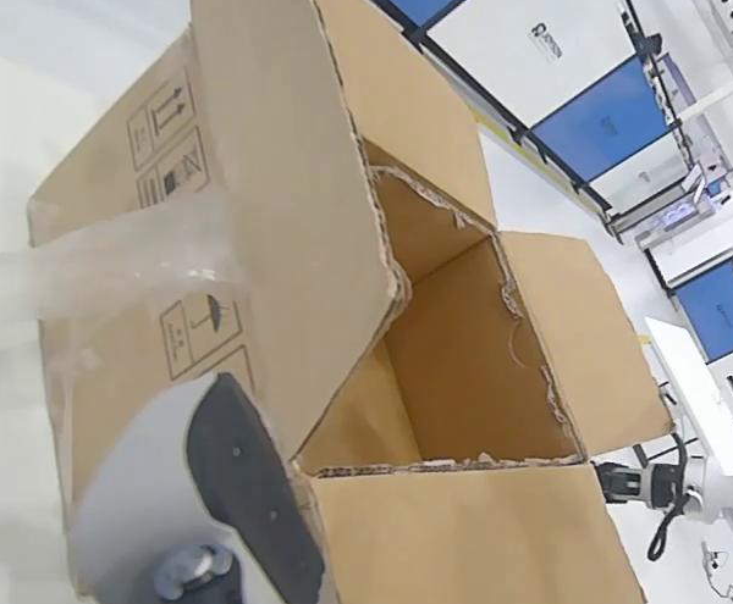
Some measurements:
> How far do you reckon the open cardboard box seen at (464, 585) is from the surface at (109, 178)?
roughly 11.2in
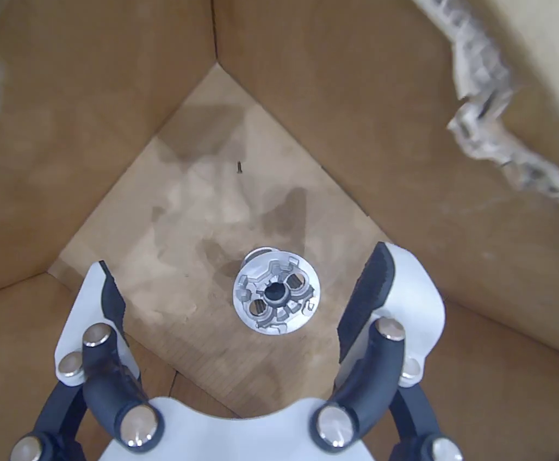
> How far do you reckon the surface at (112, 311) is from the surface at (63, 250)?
roughly 6.0in
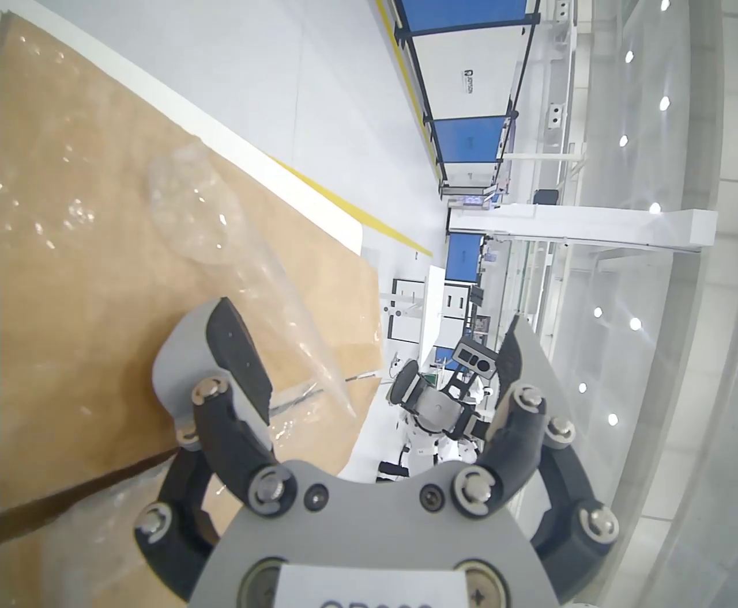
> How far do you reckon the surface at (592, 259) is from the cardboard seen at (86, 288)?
roughly 286.3in
